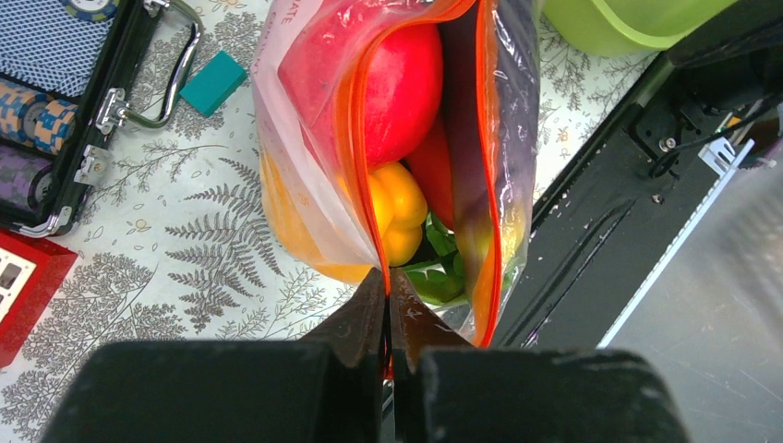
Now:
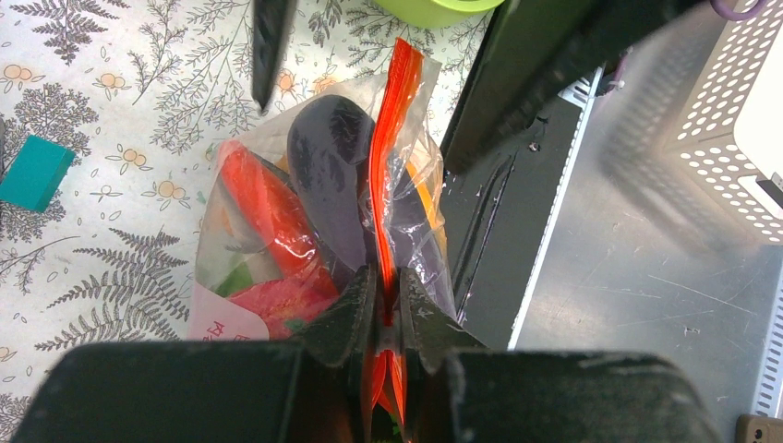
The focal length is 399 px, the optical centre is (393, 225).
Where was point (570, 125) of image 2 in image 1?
[701, 188]
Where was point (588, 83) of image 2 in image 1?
[734, 153]
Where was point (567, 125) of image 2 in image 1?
[698, 187]
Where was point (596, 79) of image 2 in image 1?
[743, 152]
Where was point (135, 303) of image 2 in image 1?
[251, 220]
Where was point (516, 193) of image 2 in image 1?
[624, 238]
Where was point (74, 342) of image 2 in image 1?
[194, 236]
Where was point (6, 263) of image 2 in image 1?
[166, 151]
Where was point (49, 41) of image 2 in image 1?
out of view
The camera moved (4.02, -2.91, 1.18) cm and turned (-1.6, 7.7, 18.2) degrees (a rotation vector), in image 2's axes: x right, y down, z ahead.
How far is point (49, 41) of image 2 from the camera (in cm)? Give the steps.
Match in image 1: out of view, so can't triangulate
Depth by eye ≈ 29.8 cm
